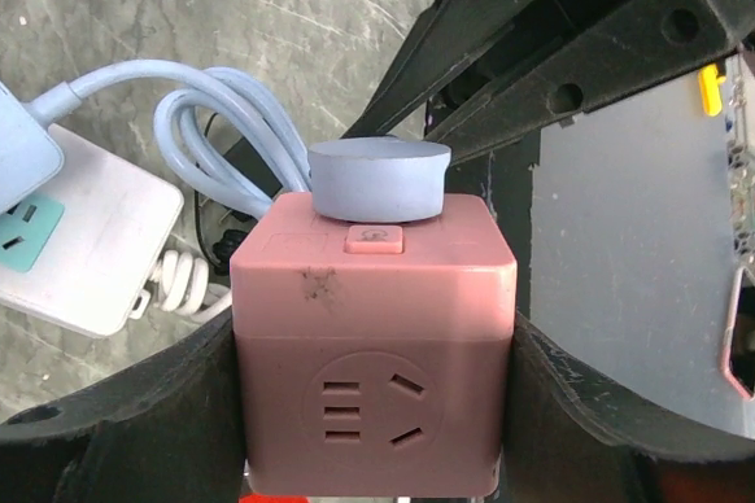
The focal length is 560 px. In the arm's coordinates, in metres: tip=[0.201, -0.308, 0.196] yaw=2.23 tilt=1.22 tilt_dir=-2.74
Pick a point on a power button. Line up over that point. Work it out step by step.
Power button: at (372, 239)
Spot straight below the gripper: (381, 315)
Error right in the picture ≈ -0.021 m
Error up in the picture ≈ 0.012 m
Picture right, in the arm's axes = (cos(yaw), sin(yaw)) = (cos(2.23), sin(2.23)) = (-0.612, 0.790)
Picture up, in the arm's axes = (-sin(yaw), cos(yaw)) = (-0.790, -0.612)
Move = error right * picture right + error up * picture up = -0.021 * (-0.612, 0.790) + 0.012 * (-0.790, -0.612) = (0.003, -0.024) m
Goal = tip + move = (0.201, -0.308) + (0.003, -0.024) = (0.204, -0.332) m
Distance to move = sqrt(0.003^2 + (-0.024)^2) = 0.024 m
Lined up already (within 0.02 m)? 0.024 >= 0.02, so no
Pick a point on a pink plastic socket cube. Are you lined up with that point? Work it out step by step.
Pink plastic socket cube: at (372, 304)
Spot straight below the gripper: (381, 315)
Error right in the picture ≈ -0.022 m
Error up in the picture ≈ -0.003 m
Picture right, in the arm's axes = (cos(yaw), sin(yaw)) = (cos(2.23), sin(2.23)) = (-0.612, 0.790)
Picture up, in the arm's axes = (-sin(yaw), cos(yaw)) = (-0.790, -0.612)
Move = error right * picture right + error up * picture up = -0.022 * (-0.612, 0.790) + (-0.003) * (-0.790, -0.612) = (0.016, -0.016) m
Goal = tip + move = (0.201, -0.308) + (0.016, -0.016) = (0.217, -0.324) m
Distance to move = sqrt(0.016^2 + (-0.016)^2) = 0.023 m
Lined up (within 0.02 m)? 0.023 >= 0.02, so no
